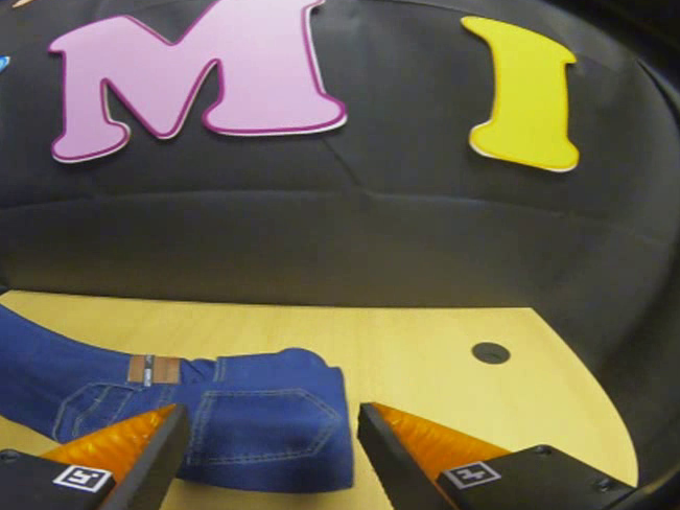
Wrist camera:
1. Find the distance between point (317, 141) and the camera. (in inches)
12.5
2. Would you say point (170, 167) sits under 8 inches away from the camera?
nope
3. farther from camera: point (330, 164) or point (439, 467)?
point (330, 164)
